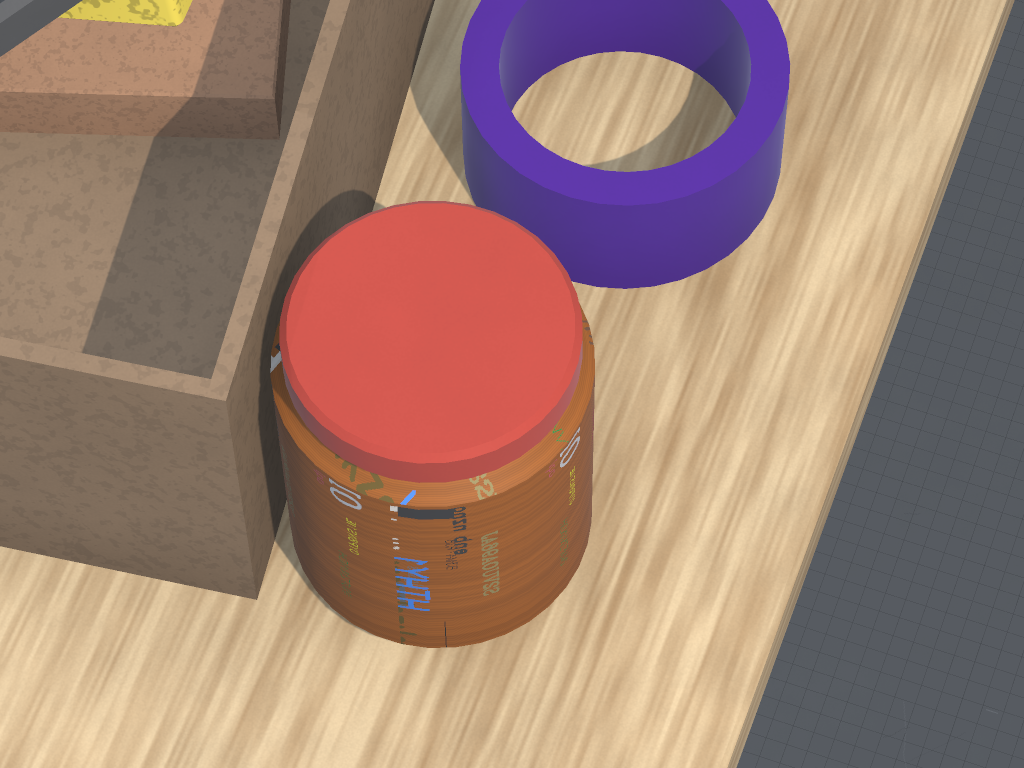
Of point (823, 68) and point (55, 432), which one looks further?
point (823, 68)

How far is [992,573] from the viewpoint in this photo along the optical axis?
2.016m

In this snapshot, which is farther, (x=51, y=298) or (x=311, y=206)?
(x=51, y=298)

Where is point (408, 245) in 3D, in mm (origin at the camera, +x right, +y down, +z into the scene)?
(-28, -38, 1000)

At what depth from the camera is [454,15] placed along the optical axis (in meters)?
1.176

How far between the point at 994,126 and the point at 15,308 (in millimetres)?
1132

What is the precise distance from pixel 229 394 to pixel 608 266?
180 mm

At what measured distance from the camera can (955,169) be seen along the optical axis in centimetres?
214.4

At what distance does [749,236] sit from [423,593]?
0.177 meters

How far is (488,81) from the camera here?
1.106 m

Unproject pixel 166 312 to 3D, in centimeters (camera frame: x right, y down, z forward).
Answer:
(-10.5, -2.2, 112.0)

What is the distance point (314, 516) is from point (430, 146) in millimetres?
173

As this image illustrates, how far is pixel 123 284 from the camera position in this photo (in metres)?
1.125

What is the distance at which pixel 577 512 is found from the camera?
1040mm

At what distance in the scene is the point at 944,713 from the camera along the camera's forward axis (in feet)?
6.481

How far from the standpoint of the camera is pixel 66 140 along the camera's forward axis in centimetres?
115.1

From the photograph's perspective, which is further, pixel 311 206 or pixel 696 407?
pixel 696 407

